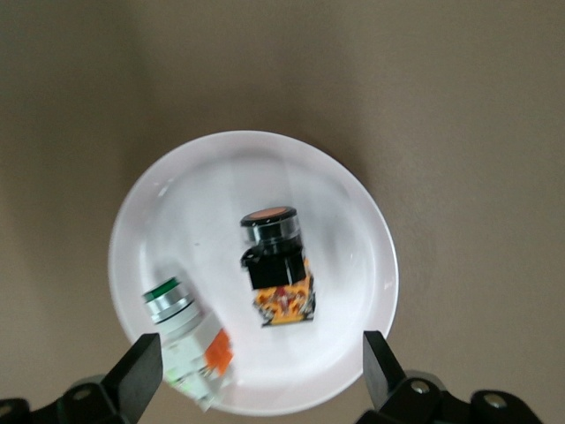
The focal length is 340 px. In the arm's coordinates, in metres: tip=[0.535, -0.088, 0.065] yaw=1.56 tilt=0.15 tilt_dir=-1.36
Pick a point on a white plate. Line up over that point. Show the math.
White plate: pixel (181, 212)
Where the gripper would land: (275, 303)
Gap right in the picture: about -0.067 m
Gap up in the picture: about 0.050 m
Picture right, in the arm's axes = (cos(yaw), sin(yaw)) = (cos(1.56), sin(1.56)) = (0.011, 1.000)
Picture up, in the arm's axes = (-sin(yaw), cos(yaw)) = (-1.000, 0.011)
Move = gap right * picture right + gap up * picture up = -0.067 * (0.011, 1.000) + 0.050 * (-1.000, 0.011) = (-0.051, -0.066) m
Goal = tip + move = (0.535, -0.088) + (-0.051, -0.066) = (0.484, -0.154) m
Length of the move = sqrt((-0.051)^2 + (-0.066)^2) = 0.083 m
Already lined up (within 0.02 m)? 0.083 >= 0.02, so no
